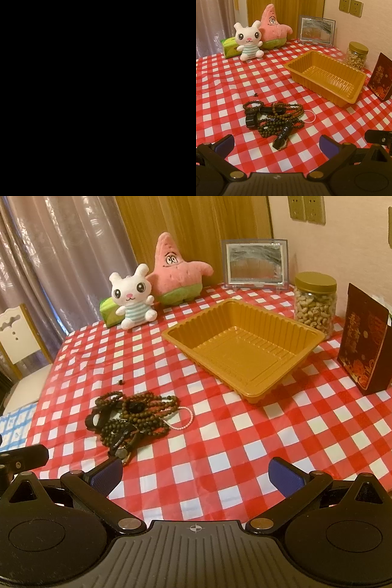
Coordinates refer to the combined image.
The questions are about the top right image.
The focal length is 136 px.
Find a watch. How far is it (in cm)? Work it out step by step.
Position in the image: (282, 139)
Edge pixels: (276, 149), (293, 123)
Apparent span = sqrt((293 - 276)^2 + (149 - 123)^2) = 31 px
Actual span: about 7.4 cm
Depth = focal length * actual span / apparent span = 136 * 7.4 / 31 = 32.5 cm
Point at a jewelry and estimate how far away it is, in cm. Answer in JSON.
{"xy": [275, 118], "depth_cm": 36.6}
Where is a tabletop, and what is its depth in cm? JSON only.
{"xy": [211, 89], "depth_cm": 46.3}
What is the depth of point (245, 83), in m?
0.490
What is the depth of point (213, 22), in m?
1.165
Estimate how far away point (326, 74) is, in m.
0.532
